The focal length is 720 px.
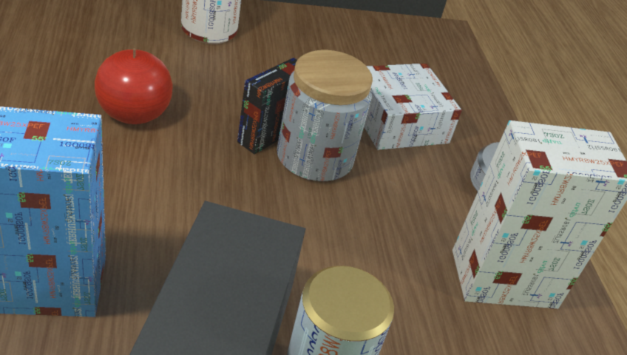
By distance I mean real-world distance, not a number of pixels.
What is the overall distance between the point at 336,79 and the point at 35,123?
0.302m

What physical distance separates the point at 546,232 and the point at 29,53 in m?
0.621

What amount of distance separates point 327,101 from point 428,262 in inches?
7.41

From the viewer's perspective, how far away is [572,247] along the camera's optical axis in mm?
638

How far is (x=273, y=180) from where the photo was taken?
2.513 ft

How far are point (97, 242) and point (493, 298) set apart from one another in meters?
0.364

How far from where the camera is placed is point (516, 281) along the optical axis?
666mm

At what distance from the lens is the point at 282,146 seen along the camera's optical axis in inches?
30.36

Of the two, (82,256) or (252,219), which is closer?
(82,256)

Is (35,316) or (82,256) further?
(35,316)

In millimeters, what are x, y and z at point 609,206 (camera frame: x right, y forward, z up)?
(249, 605, -25)

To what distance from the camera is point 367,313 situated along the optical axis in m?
0.498

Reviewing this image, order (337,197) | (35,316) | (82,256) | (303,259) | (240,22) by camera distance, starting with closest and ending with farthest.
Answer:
1. (82,256)
2. (35,316)
3. (303,259)
4. (337,197)
5. (240,22)

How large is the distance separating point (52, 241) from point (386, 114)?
40.2 centimetres

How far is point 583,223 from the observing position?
2.027 feet

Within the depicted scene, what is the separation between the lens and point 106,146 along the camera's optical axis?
0.760 metres

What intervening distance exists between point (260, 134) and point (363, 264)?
0.610 feet

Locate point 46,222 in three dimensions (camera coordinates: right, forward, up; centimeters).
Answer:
(-19.4, 52.3, -3.3)

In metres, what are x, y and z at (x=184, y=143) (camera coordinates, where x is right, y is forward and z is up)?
(-0.141, 0.785, 0.037)

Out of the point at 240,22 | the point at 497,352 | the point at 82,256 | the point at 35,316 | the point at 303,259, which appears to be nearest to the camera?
the point at 82,256

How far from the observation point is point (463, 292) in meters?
0.688

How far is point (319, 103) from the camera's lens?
27.89 inches

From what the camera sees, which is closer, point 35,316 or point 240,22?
point 35,316
